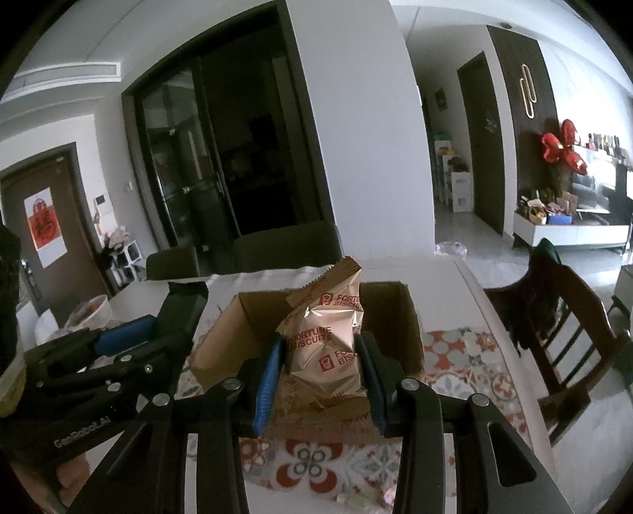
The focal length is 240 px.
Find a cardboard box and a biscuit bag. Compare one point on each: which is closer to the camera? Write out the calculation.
Cardboard box: at (247, 324), depth ~ 35.2 cm
Biscuit bag: at (321, 375), depth ~ 10.0 cm
Compare the depths: 10.0 < 35.2
Answer: biscuit bag
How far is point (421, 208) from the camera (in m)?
1.301
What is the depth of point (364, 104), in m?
1.067
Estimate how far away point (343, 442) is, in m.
0.246
